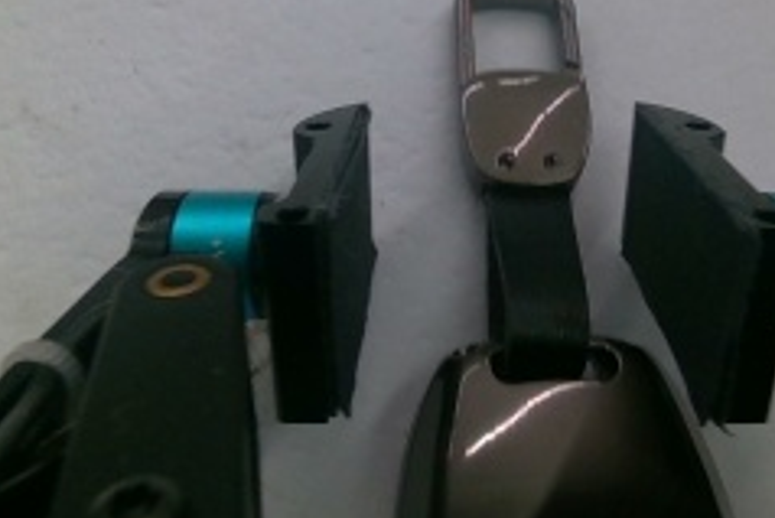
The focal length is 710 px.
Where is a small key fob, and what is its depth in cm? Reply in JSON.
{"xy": [551, 460], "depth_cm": 8.2}
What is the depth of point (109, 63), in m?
0.12
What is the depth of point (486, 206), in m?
0.11
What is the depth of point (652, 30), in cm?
13.2
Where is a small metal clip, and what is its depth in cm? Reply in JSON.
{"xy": [529, 118], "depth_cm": 11.3}
